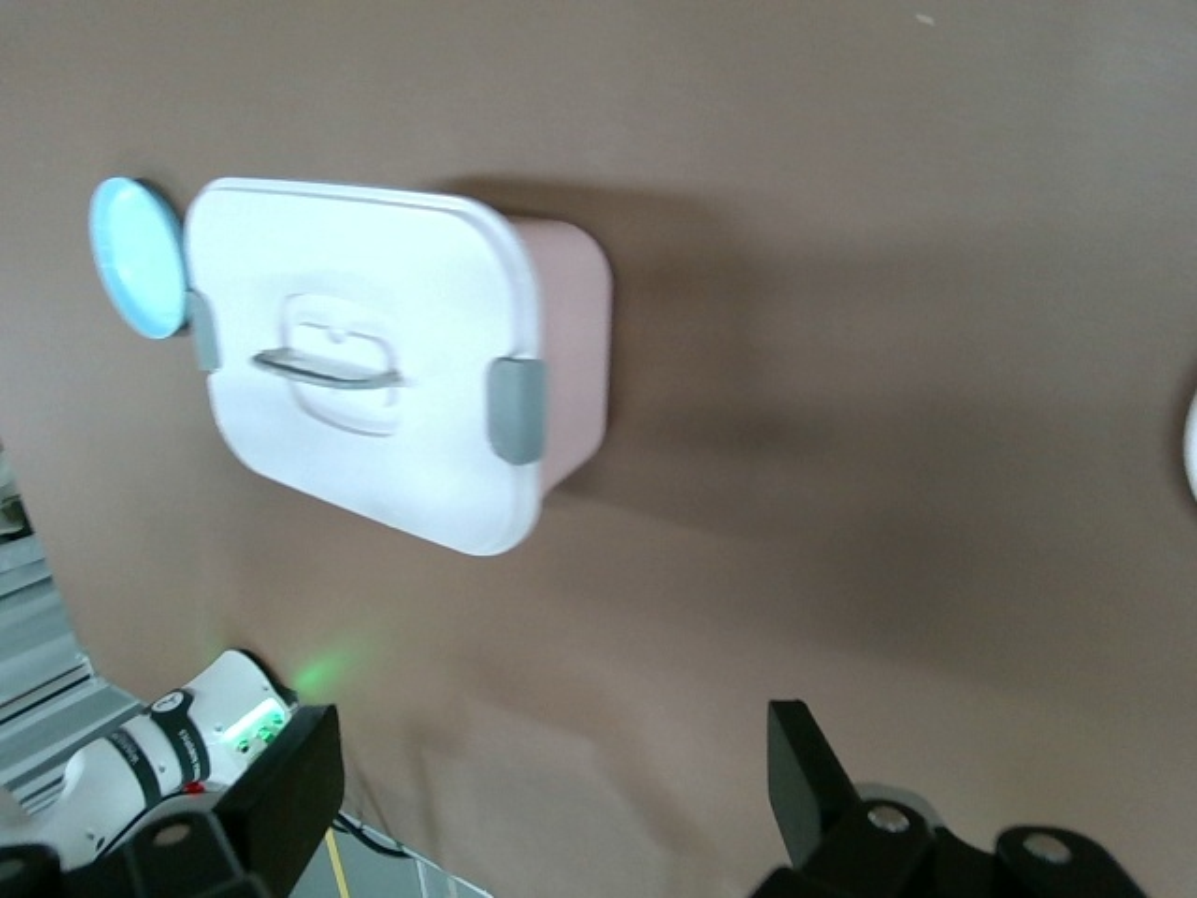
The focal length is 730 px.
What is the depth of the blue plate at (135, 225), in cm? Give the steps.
Actual size ≈ 18.2 cm
Edge pixels: (129, 180), (148, 336)
Apparent size = sqrt((148 - 129)^2 + (336 - 180)^2) = 157 px
Distance from the camera = focal length * actual size / apparent size = 730 * 18.2 / 157 = 84.6 cm
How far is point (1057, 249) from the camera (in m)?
0.397
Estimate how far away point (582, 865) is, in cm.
79.9
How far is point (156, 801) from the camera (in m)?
0.899
